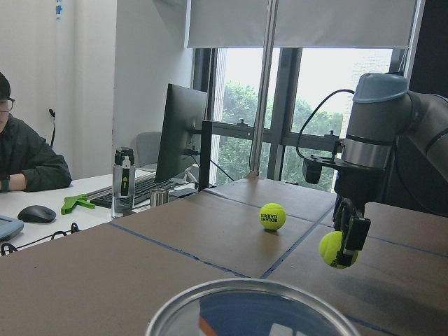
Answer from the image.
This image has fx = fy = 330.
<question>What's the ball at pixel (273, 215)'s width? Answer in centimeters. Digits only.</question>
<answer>6.6</answer>
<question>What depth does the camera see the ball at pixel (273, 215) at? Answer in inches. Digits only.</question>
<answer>31.5</answer>
